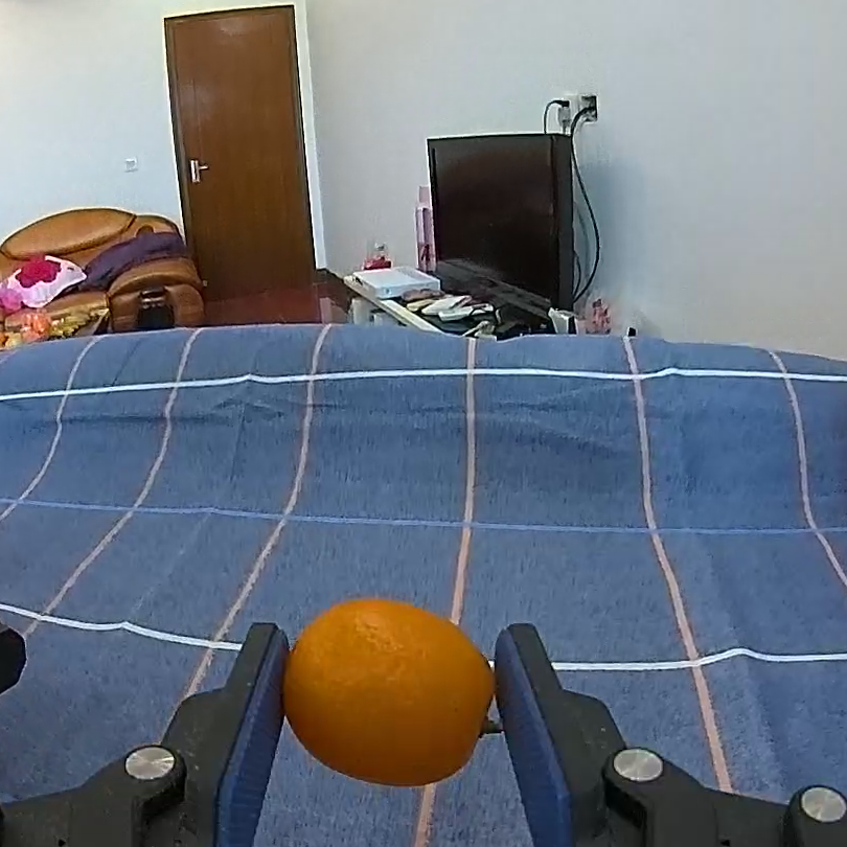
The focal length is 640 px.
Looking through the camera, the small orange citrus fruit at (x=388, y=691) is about 10 cm away.
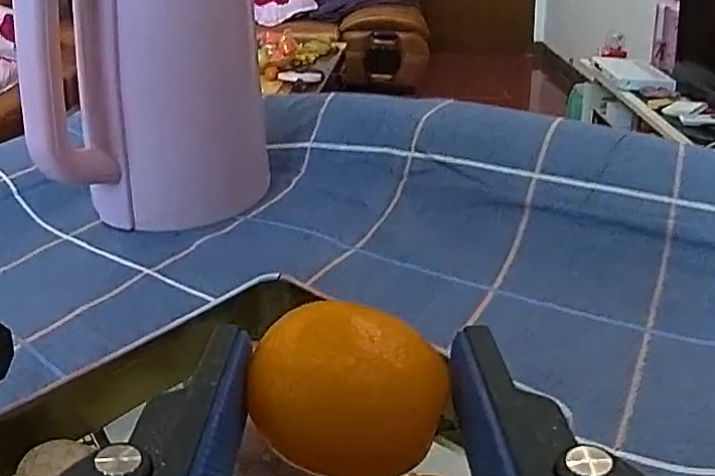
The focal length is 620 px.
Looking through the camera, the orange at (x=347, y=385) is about 10 cm away.
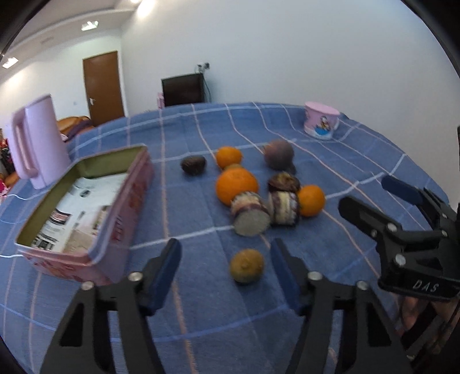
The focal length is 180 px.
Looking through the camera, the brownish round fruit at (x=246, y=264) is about 12 cm away.
